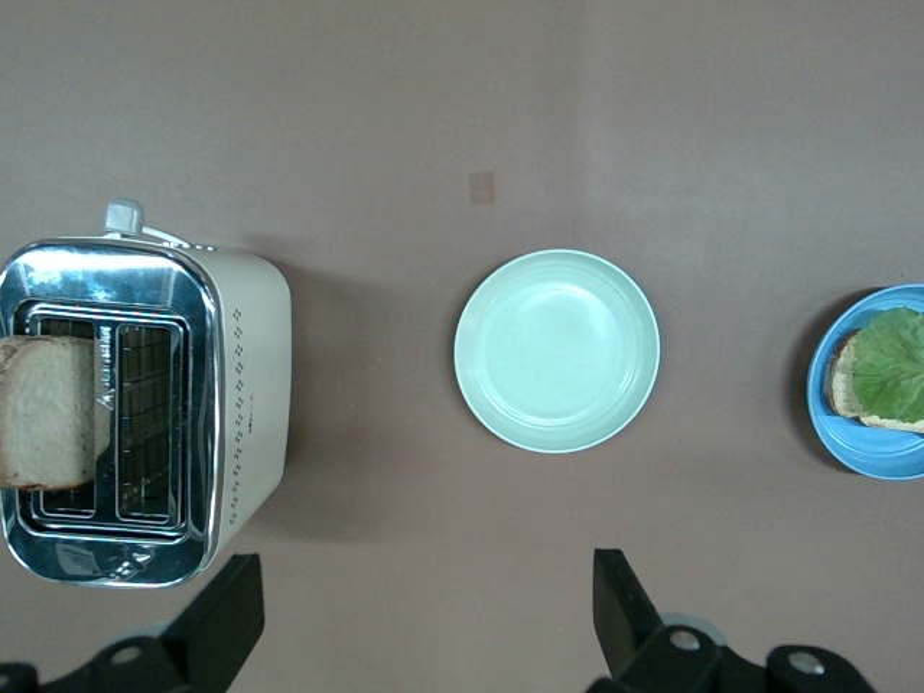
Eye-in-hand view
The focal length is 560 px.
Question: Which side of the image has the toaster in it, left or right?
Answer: left

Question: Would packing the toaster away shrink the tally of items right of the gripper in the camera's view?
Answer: no

